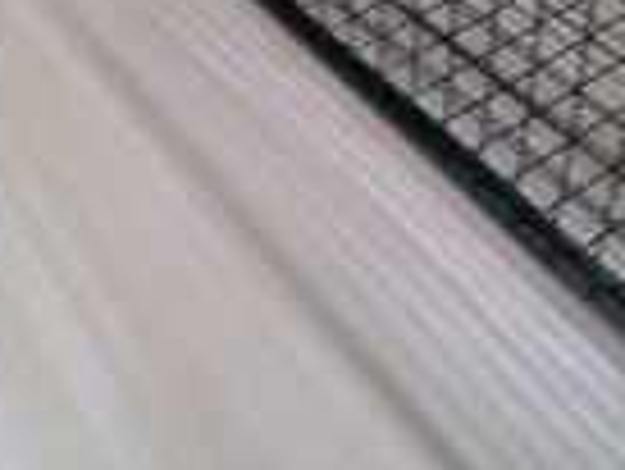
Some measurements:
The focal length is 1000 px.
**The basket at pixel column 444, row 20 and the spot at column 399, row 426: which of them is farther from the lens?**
the basket at pixel column 444, row 20

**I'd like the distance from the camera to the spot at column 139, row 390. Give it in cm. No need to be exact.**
22 cm

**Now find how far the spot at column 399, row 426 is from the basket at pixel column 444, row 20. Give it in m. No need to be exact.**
0.13 m

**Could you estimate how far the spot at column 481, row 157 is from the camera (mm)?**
255 mm

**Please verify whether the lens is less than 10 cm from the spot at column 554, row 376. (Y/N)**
N

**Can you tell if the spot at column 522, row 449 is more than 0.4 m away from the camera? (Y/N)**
N

